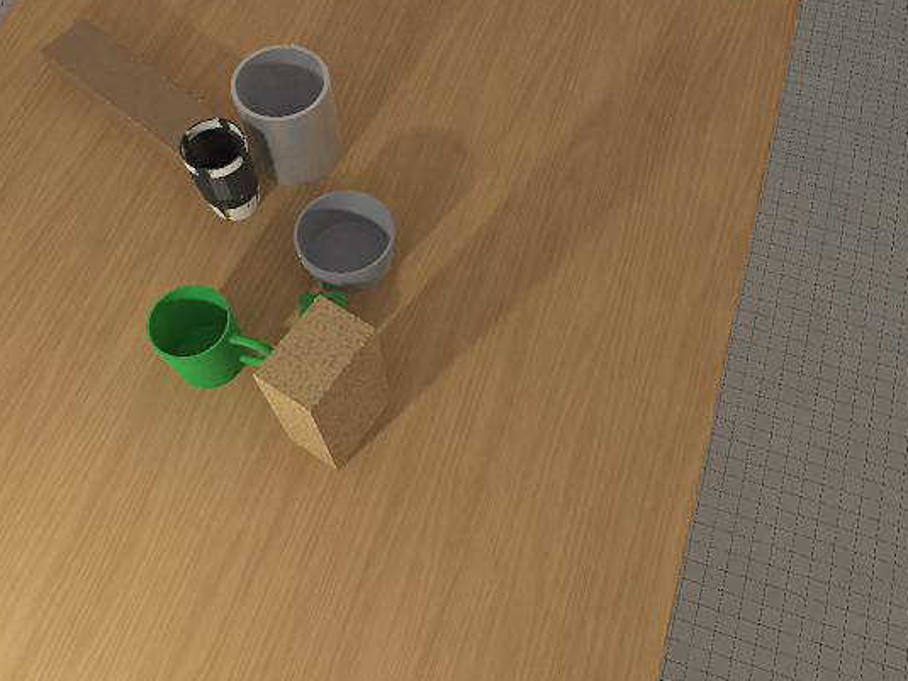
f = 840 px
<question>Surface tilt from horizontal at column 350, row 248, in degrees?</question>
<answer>0</answer>
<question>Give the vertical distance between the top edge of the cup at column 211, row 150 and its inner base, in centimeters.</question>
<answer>9.0</answer>
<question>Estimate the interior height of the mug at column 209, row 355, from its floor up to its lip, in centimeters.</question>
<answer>7.3</answer>
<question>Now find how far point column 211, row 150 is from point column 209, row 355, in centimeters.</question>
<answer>24.1</answer>
